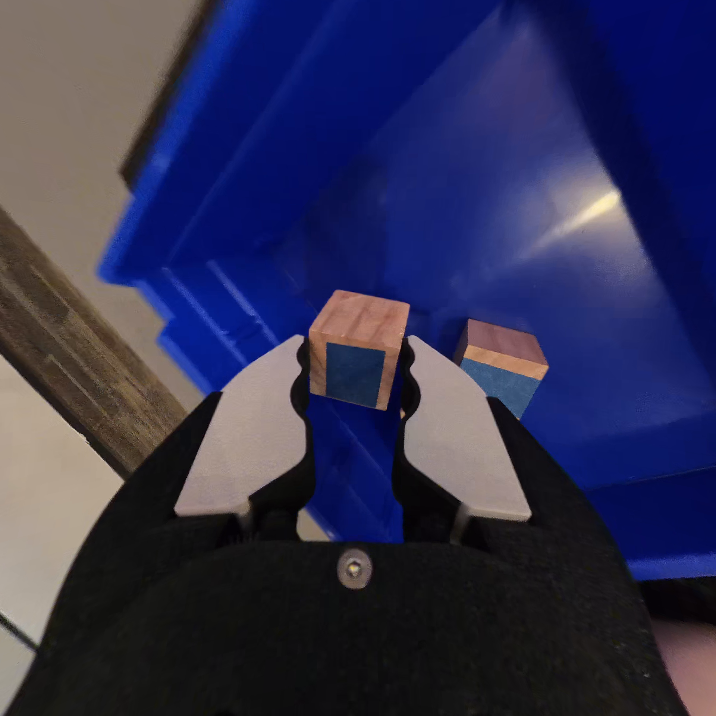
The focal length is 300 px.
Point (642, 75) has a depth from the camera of 11.2 cm.
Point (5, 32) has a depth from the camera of 19.9 cm.
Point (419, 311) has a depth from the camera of 19.2 cm.
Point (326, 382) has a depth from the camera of 14.0 cm.
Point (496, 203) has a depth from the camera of 15.5 cm.
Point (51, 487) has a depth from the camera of 174.1 cm.
